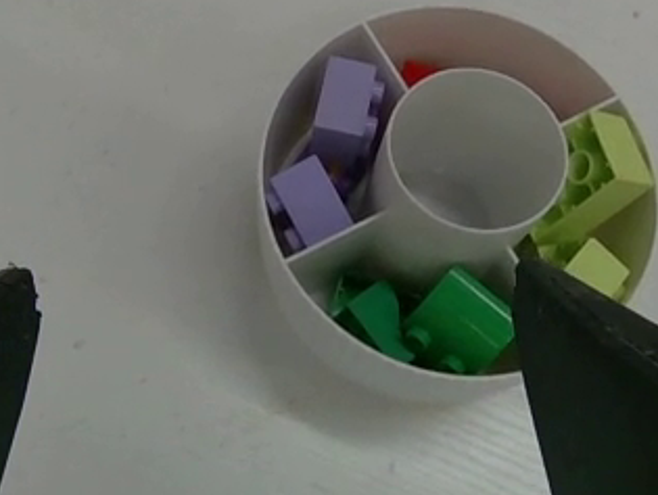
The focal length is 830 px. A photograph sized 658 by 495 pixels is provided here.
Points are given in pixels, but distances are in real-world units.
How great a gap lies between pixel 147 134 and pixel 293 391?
142mm

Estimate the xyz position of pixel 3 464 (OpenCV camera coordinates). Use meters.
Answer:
(-0.052, 0.035, 0.133)

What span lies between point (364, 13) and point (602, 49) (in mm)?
128

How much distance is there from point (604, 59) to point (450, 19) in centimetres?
14.4

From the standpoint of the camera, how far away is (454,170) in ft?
1.09

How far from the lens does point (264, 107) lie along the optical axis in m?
0.41

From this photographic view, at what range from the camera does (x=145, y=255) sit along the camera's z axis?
380mm

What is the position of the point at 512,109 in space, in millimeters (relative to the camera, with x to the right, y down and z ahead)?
(65, -49, 292)

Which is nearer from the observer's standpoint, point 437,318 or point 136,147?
point 437,318

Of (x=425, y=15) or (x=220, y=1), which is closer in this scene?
(x=425, y=15)

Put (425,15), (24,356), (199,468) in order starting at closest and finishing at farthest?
1. (24,356)
2. (425,15)
3. (199,468)

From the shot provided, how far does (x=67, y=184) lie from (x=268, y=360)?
0.13m

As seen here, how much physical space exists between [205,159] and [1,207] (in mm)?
98

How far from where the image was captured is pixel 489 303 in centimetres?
29.3

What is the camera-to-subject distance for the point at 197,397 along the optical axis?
1.192ft

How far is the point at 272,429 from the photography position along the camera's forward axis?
0.36 m

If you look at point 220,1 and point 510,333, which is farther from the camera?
point 220,1

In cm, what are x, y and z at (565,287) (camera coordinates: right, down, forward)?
(3.6, 0.6, 12.7)

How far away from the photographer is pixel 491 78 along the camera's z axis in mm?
288

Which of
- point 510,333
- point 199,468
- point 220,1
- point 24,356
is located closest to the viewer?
point 24,356

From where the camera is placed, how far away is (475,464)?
0.36 m

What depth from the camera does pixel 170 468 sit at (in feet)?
1.16

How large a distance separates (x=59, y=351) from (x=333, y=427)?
0.12m
